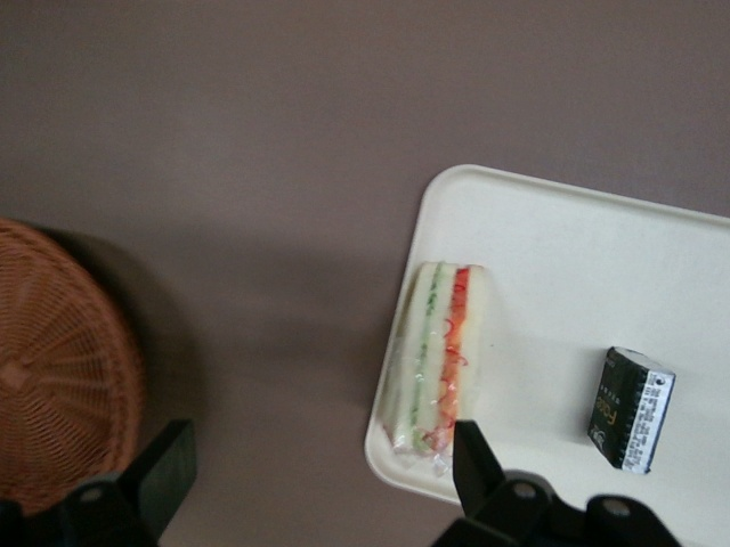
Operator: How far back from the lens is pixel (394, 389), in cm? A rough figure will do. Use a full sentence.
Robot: From where the picture was taken, pixel (394, 389) is about 36 centimeters away.
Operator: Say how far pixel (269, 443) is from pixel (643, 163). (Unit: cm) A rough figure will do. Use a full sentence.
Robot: The distance separating pixel (269, 443) and pixel (643, 163) is roughly 38 centimeters.
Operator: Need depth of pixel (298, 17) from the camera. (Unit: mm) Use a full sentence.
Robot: The distance from the camera to pixel (298, 17) is 357 millimeters.
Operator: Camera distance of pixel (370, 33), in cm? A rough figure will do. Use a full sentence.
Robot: The estimated depth of pixel (370, 33) from the camera is 35 centimeters.
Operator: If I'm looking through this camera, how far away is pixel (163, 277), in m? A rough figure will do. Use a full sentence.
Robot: The camera sees pixel (163, 277) at a depth of 0.39 meters.
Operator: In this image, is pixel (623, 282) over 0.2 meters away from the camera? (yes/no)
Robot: Yes
